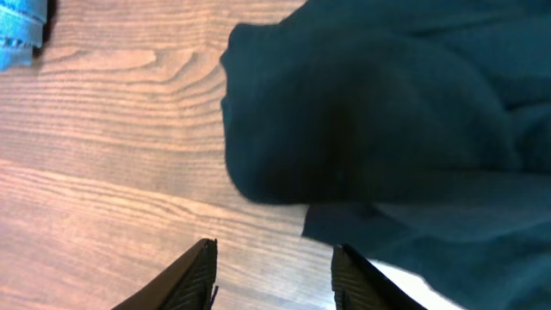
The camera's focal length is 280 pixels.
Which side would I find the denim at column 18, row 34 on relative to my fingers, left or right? left
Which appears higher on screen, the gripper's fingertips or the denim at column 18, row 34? the denim at column 18, row 34
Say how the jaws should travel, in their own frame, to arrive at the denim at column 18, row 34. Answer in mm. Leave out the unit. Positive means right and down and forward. [-215, -61, 181]
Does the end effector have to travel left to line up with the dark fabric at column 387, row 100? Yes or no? no
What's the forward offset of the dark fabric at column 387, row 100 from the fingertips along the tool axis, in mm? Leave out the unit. 101
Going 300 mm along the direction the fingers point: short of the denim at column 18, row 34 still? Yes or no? no
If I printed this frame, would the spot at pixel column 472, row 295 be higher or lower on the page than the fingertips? lower
